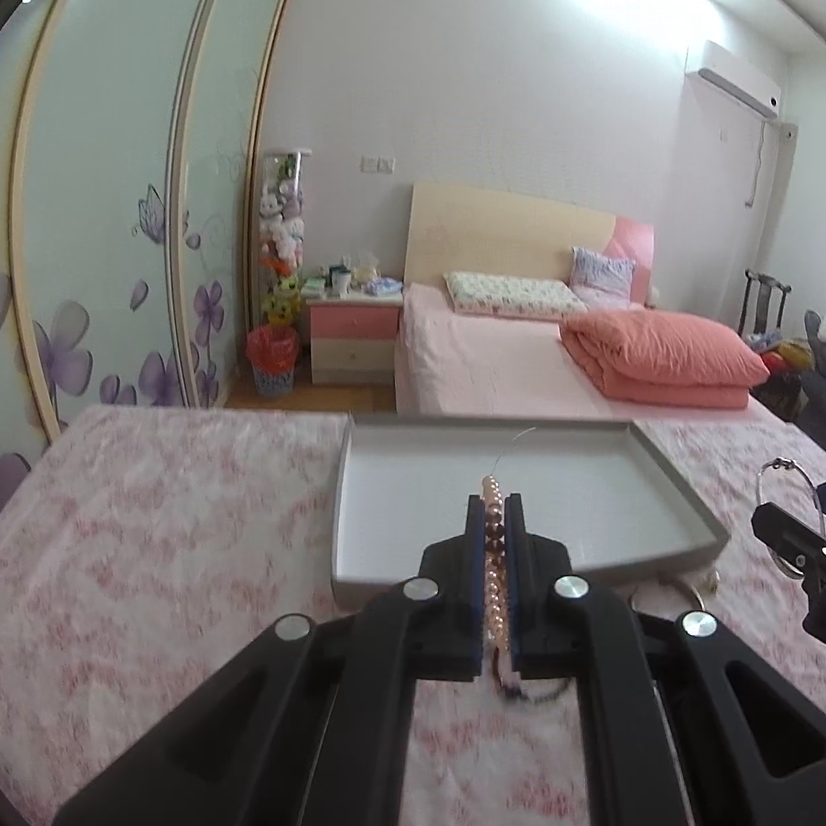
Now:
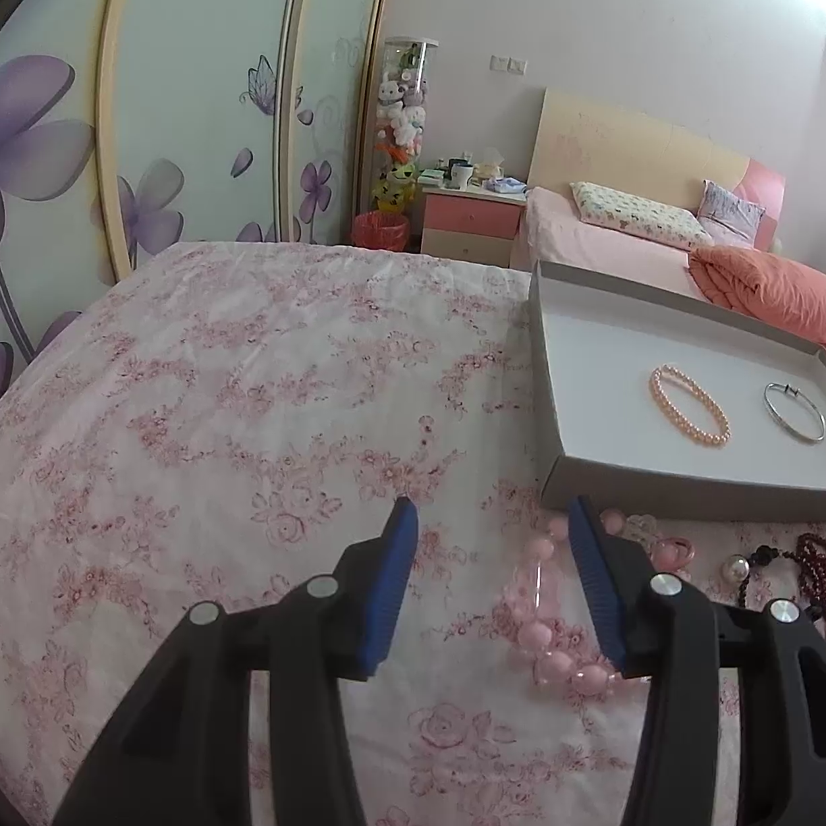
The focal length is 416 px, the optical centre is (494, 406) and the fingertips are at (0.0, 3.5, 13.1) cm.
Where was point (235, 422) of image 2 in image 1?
[154, 565]
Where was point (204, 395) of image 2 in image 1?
[131, 546]
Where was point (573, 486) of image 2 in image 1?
[355, 595]
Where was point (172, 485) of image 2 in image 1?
[122, 609]
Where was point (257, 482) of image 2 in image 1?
[172, 604]
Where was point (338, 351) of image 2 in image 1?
[212, 508]
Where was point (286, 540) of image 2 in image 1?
[192, 638]
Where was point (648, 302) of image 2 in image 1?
[454, 430]
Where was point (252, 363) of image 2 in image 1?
[158, 521]
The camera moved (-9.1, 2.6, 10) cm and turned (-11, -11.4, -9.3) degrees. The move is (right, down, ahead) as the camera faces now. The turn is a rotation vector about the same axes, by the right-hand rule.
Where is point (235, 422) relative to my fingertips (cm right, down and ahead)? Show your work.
Match in image 1: (154, 565)
Lens distortion: too large to triangulate
Depth by eye ≈ 18.4 cm
Right of the camera ≈ -13.3 cm
Down from the camera ≈ 0.8 cm
From the fingertips = (right, down, depth) − fingertips = (-13.3, 0.8, 18.4) − (0.0, 3.5, 13.1) = (-13.3, -2.7, 5.3) cm
Between the fingers? no
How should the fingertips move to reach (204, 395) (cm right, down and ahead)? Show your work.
Match in image 1: (131, 546)
Lens distortion: too large to triangulate
Depth by eye ≈ 19.3 cm
Right of the camera ≈ -16.4 cm
Down from the camera ≈ -0.7 cm
From the fingertips = (right, down, depth) − fingertips = (-16.4, -0.7, 19.3) − (0.0, 3.5, 13.1) = (-16.4, -4.2, 6.2) cm
Between the fingers? no
